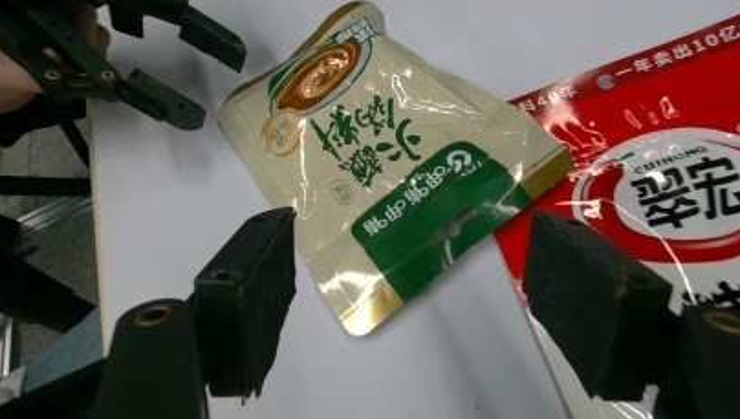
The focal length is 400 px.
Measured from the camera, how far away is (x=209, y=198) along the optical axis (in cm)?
23.5

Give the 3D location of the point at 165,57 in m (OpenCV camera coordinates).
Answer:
(-0.159, -0.119, 0.308)

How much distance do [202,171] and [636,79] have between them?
0.245m

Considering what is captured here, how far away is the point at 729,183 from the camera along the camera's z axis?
0.165 m

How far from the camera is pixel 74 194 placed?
3.813 feet

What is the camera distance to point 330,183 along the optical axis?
0.212m

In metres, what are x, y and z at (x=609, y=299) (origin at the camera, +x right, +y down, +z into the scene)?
(0.041, 0.015, 0.068)

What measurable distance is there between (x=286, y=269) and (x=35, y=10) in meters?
0.216

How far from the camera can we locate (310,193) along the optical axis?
0.698ft

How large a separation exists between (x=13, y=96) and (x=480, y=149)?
11.24 inches

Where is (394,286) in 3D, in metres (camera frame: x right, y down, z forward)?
(0.011, 0.034, 0.175)

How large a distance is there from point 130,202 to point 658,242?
282mm

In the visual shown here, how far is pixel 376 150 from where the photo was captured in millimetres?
211

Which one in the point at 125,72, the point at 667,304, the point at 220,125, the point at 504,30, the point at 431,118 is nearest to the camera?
the point at 667,304

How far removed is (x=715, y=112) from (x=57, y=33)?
0.318 metres

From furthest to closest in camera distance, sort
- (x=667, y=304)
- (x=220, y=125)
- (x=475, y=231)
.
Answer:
(x=220, y=125) > (x=475, y=231) > (x=667, y=304)

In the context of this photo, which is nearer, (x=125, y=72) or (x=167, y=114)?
(x=167, y=114)

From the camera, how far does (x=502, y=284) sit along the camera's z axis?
17.3cm

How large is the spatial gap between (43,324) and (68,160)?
104.9cm

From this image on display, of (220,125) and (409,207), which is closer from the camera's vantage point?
(409,207)

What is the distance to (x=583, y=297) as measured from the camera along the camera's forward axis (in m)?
0.075

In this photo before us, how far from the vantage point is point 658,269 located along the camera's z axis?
0.156m

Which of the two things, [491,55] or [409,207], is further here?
[491,55]
